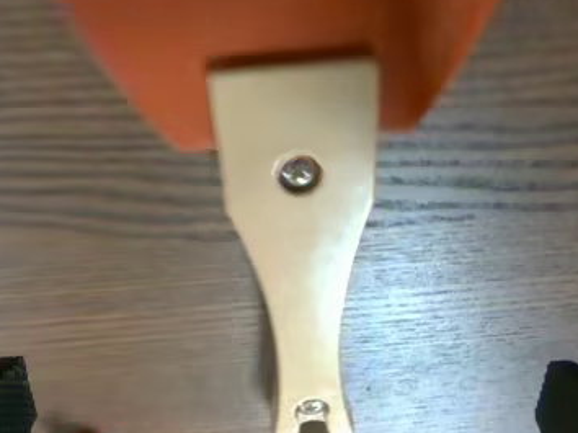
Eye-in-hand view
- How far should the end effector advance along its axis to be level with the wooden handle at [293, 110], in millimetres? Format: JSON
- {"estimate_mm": 36}
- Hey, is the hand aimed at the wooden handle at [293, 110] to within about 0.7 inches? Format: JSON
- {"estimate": false}
